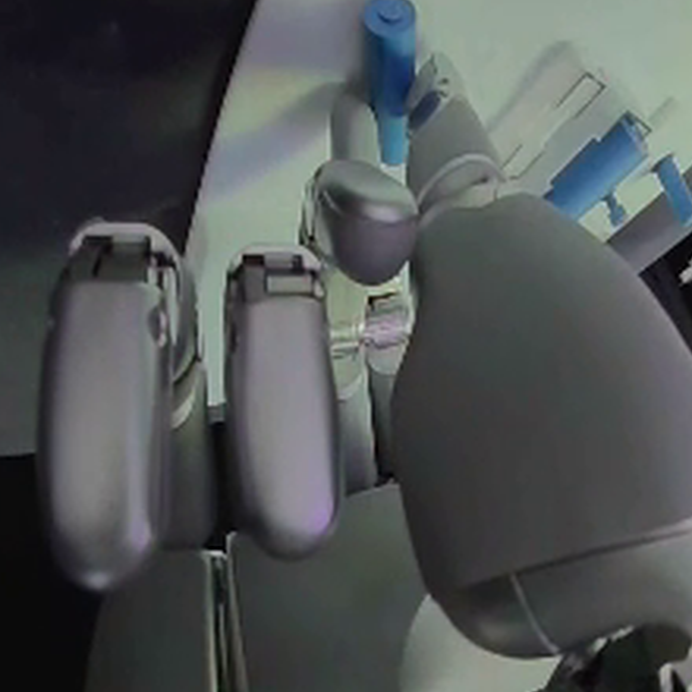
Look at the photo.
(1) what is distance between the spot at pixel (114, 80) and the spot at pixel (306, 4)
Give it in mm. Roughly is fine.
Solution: about 55 millimeters
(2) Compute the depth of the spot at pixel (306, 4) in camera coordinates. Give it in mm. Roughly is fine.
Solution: about 93 millimeters
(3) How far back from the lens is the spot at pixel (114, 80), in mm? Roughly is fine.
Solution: about 99 millimeters
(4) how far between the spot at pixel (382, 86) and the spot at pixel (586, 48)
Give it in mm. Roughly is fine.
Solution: about 93 millimeters
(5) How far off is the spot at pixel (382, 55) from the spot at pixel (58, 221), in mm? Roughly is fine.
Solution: about 122 millimeters
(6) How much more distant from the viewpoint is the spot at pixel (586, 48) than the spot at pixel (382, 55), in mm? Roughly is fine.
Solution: about 30 millimeters
